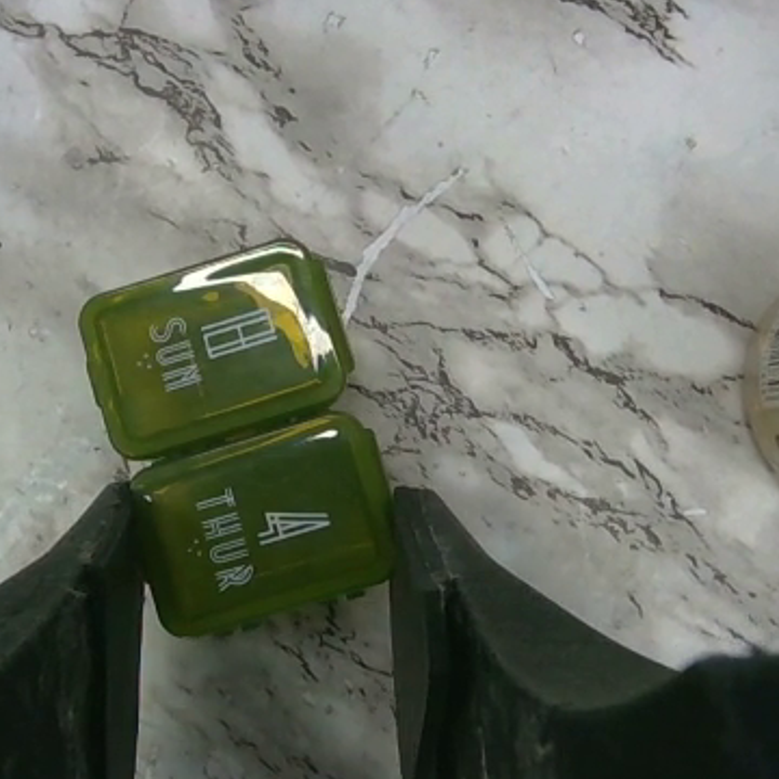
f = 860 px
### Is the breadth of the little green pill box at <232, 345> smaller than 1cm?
no

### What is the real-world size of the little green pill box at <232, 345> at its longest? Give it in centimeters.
Roughly 4.1cm at its longest.

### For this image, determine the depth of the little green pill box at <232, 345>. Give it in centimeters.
I'd say 13.6cm.

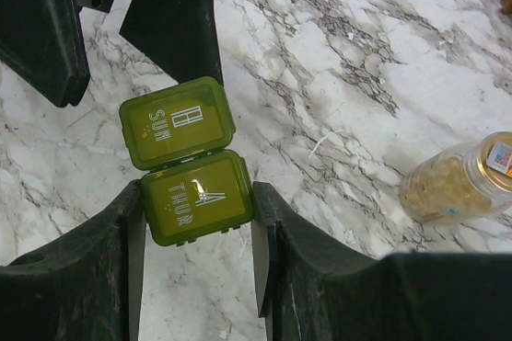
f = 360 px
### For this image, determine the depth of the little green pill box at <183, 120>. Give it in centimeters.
I'd say 13.7cm.

